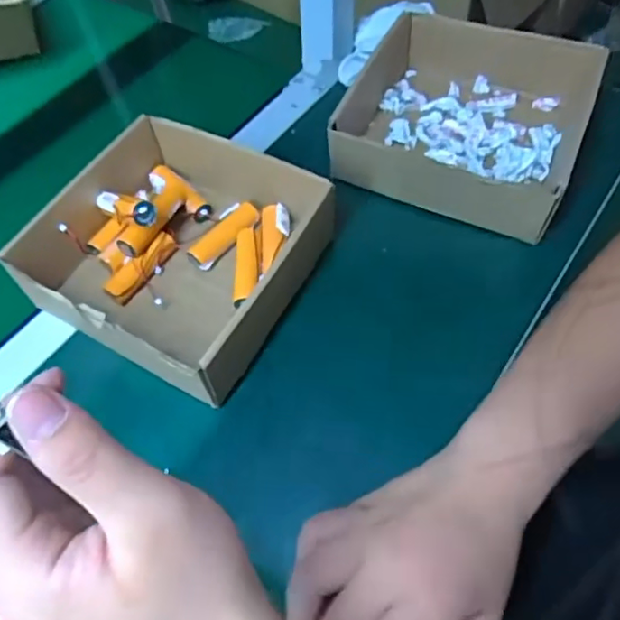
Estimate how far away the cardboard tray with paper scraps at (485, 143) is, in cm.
53.4
